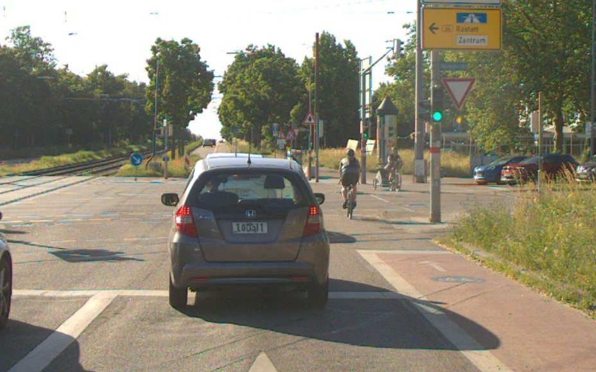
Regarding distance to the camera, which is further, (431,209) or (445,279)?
(431,209)

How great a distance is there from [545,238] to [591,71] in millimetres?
55570

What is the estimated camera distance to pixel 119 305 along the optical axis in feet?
35.4

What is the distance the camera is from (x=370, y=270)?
14357mm

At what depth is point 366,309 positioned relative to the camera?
10901 mm

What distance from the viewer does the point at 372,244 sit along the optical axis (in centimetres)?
1874

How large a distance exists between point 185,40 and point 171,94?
5.90 m

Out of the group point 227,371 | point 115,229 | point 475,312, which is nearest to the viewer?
point 227,371

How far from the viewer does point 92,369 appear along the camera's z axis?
7633mm

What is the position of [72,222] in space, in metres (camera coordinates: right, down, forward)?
(-5.31, 0.81, 24.38)

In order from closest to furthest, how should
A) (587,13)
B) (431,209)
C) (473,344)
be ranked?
1. (473,344)
2. (431,209)
3. (587,13)

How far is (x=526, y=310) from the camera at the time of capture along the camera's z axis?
11.0 metres

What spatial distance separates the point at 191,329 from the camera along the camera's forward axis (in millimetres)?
9485

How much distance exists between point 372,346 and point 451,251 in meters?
8.82

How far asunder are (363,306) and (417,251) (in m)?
6.45

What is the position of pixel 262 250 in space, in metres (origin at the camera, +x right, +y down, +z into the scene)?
(-0.35, 0.59, 10.08)

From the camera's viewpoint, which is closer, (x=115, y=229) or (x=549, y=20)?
(x=115, y=229)

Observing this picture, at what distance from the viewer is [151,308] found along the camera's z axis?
1078 cm

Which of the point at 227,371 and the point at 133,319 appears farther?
the point at 133,319

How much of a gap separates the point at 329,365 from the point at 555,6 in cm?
6971

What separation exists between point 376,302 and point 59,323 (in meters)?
3.48

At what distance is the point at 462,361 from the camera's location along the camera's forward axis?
8.13 m

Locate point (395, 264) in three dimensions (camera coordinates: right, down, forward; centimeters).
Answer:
(143, 110, 1524)
